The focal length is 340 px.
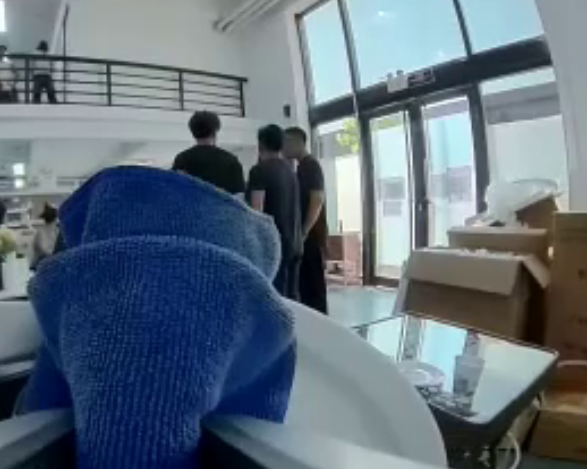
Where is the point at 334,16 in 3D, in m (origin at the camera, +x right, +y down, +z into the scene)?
(0.864, -3.393, 5.260)

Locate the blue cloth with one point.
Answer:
(155, 331)

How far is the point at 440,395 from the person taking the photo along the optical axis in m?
0.833

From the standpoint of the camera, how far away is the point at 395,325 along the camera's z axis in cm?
140.5

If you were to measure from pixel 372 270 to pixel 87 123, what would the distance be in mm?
4552

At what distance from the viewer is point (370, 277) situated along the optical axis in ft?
17.134

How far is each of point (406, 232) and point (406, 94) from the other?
176.6 cm

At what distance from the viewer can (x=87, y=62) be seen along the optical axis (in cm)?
423.1

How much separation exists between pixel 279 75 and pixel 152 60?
2.178 meters

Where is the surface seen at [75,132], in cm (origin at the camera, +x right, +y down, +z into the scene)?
(-282.4, -145.6, 387.7)

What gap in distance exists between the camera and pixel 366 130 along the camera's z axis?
5126 millimetres

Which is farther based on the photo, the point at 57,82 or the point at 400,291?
the point at 57,82

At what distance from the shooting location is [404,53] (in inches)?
180.47

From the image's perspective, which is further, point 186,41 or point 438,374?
point 186,41

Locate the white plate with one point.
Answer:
[375, 395]

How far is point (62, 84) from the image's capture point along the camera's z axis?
407.7cm

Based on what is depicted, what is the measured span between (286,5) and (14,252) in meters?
5.830

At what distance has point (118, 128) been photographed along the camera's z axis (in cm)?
429.3

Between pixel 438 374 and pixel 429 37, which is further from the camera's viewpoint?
pixel 429 37
